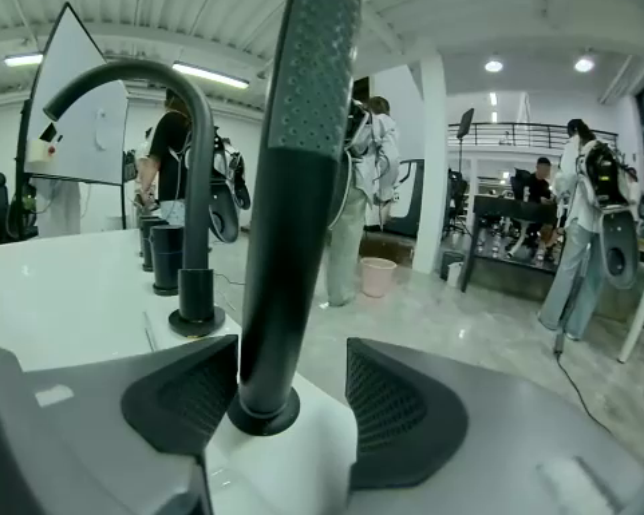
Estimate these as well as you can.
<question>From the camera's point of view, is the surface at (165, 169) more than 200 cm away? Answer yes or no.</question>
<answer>no</answer>
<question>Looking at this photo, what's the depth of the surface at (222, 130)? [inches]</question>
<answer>125 in</answer>
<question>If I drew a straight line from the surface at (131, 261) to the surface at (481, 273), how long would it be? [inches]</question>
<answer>104 in</answer>
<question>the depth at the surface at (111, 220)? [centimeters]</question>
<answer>185 cm</answer>
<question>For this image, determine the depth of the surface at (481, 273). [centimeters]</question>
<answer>191 cm</answer>
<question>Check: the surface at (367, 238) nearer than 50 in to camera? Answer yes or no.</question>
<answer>no</answer>
